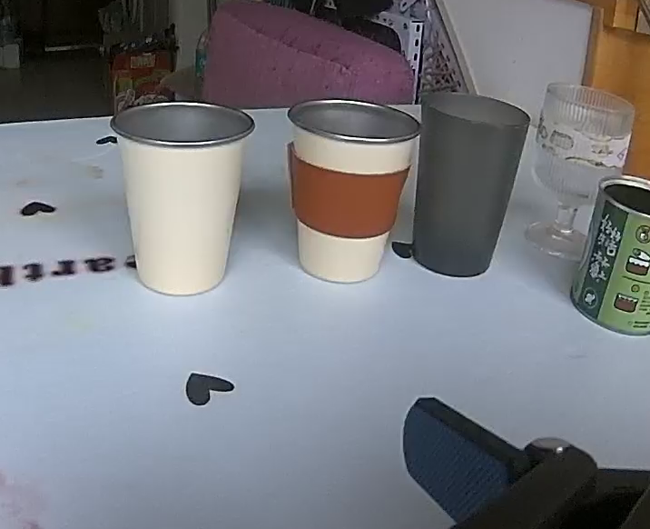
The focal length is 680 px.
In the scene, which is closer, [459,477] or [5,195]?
[459,477]

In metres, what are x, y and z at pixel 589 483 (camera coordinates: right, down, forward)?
(0.041, 0.032, 0.093)

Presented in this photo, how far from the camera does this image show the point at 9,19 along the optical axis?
3564 mm

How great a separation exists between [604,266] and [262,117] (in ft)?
1.538

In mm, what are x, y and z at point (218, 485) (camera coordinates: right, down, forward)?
(-43, 94, 276)

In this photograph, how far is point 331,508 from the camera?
0.897 ft

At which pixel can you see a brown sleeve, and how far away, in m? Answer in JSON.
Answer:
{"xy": [350, 189], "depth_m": 0.402}

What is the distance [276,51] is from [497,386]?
99.5 cm

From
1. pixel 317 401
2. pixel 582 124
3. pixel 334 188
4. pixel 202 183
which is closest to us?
pixel 317 401

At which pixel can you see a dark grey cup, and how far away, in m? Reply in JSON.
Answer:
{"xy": [468, 183], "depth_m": 0.432}

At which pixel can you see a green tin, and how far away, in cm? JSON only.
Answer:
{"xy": [634, 253], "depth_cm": 39.9}

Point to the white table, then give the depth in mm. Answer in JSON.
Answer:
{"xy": [37, 364], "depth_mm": 328}

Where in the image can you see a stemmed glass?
[577,169]

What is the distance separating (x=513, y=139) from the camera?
1.378 ft

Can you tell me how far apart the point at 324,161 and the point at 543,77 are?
0.528 m

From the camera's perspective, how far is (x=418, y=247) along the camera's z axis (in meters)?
0.474

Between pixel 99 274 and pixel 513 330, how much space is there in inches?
10.48

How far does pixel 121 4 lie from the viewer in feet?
12.527

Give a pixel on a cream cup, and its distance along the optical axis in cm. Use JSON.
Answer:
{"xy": [182, 196], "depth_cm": 36.9}

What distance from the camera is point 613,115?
1.487 feet

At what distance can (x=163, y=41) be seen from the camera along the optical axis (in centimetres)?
298.9

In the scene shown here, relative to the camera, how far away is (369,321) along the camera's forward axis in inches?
16.08

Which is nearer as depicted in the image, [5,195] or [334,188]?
[334,188]
